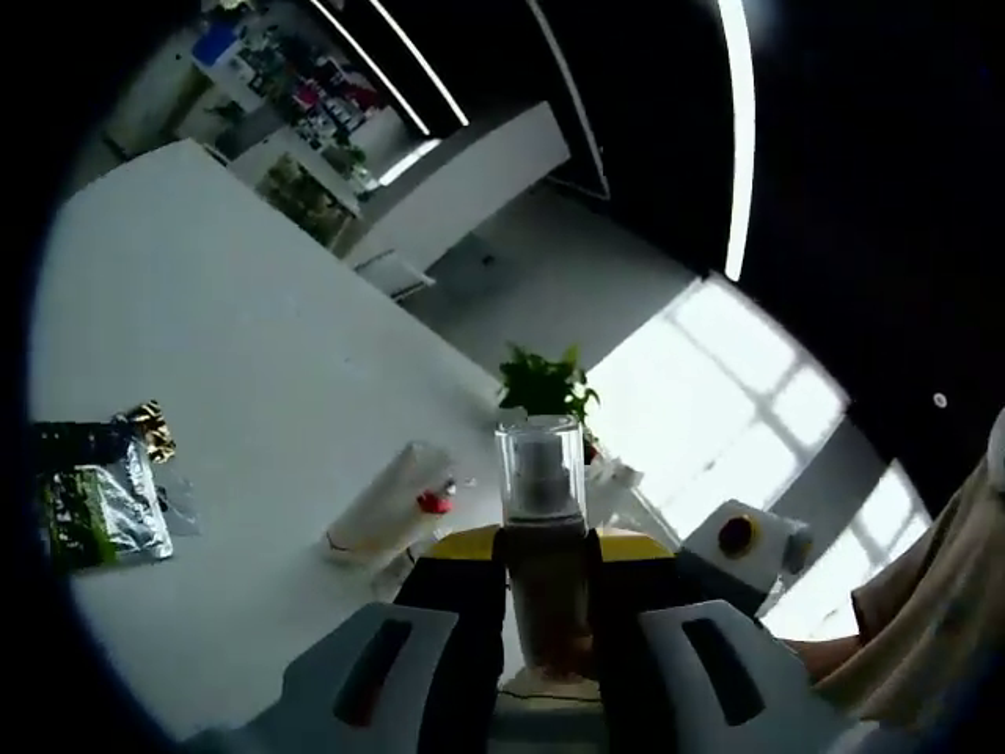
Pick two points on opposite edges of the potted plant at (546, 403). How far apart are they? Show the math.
True span ≈ 29.2 cm
Edges: (502, 402), (588, 404)
Span in pixels = sqrt((588 - 502)^2 + (404 - 402)^2) = 86 px
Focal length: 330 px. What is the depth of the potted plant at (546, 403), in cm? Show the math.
Distance from the camera = focal length * true span / span in pixels = 330 * 29.2 / 86 = 112.0 cm
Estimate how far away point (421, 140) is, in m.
4.157
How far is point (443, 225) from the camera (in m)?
2.514
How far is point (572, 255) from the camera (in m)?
2.898
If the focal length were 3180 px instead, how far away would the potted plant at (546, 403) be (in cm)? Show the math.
Distance from the camera = focal length * true span / span in pixels = 3180 * 29.2 / 86 = 1079.7 cm
